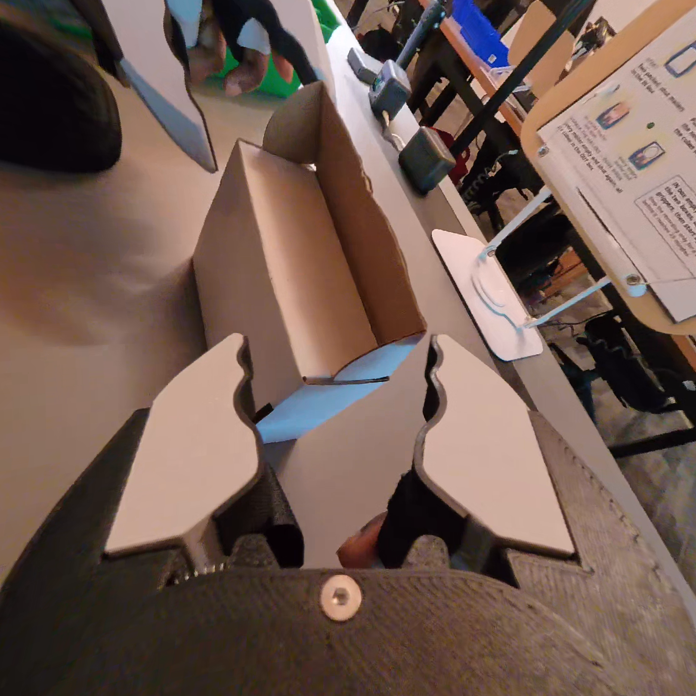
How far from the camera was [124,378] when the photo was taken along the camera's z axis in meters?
0.203

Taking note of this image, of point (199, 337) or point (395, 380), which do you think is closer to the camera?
point (199, 337)

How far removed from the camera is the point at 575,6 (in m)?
1.189

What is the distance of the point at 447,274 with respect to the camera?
1.659 ft

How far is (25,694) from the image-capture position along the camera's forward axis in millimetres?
41

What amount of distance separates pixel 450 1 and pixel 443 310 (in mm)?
2355

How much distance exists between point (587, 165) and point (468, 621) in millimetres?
524

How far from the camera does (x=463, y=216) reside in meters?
0.650

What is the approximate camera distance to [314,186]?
216 millimetres

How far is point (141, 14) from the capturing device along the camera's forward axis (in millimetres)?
161

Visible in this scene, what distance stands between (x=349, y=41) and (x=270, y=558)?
970mm

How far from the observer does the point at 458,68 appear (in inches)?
74.07

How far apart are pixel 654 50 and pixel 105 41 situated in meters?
0.534

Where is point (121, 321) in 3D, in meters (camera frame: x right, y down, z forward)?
(-0.143, -0.016, 0.218)

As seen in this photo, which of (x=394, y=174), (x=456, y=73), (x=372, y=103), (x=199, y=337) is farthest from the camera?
(x=456, y=73)

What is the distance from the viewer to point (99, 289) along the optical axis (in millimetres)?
219

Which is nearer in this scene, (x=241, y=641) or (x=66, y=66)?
(x=241, y=641)

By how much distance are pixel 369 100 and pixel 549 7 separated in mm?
1604

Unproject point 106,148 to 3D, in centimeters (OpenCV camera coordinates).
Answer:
(-17.8, -14.6, 25.8)

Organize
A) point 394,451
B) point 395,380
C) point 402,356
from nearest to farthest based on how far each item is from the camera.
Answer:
point 402,356, point 394,451, point 395,380

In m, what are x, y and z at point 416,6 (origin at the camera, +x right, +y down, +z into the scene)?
(0.388, -1.914, 2.033)

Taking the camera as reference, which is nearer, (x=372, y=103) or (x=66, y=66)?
(x=66, y=66)

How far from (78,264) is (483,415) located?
254mm
